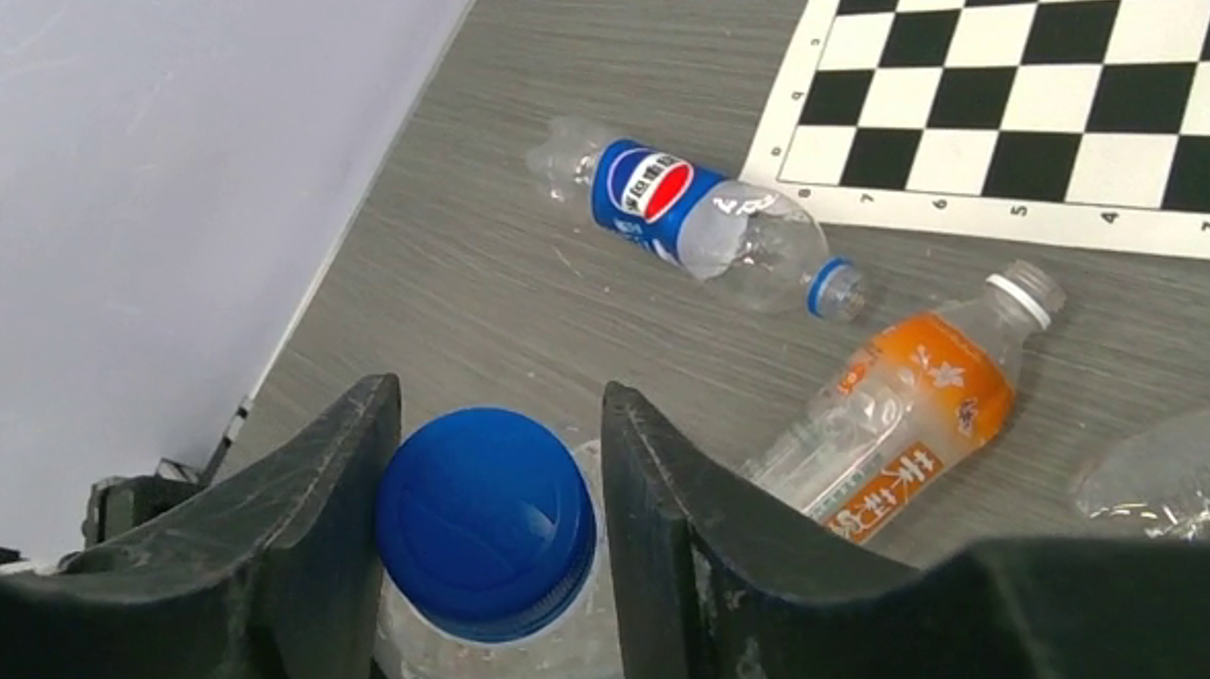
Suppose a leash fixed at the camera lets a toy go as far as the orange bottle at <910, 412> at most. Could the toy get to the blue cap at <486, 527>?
yes

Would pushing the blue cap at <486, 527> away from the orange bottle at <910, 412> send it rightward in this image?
no

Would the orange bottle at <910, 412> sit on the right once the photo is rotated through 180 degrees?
no

